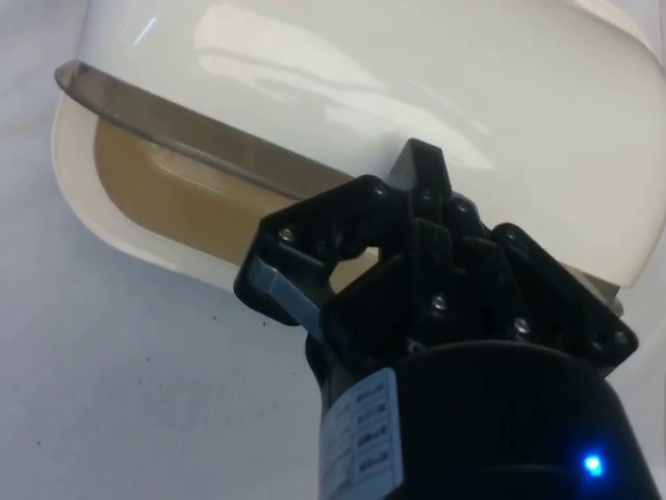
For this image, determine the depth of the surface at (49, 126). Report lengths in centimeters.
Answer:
50.8 centimeters
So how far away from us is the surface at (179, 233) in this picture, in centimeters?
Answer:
41.6 centimeters
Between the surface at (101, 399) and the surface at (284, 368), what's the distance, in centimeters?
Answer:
17.3 centimeters
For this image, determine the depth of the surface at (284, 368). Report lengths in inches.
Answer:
23.7 inches
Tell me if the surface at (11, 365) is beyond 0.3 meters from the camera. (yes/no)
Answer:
yes
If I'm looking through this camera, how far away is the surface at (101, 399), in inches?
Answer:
23.5 inches
